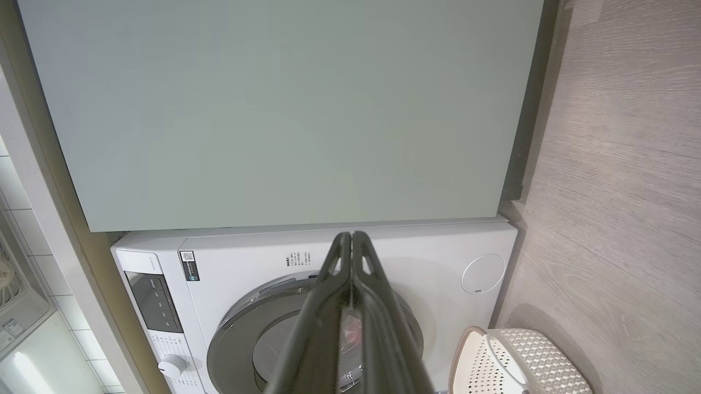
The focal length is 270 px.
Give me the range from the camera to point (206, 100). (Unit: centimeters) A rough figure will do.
43
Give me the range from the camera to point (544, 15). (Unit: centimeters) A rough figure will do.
46
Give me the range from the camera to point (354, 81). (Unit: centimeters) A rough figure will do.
45
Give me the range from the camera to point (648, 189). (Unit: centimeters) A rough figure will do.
38
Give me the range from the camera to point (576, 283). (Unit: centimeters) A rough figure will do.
50
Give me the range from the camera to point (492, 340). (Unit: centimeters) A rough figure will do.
54
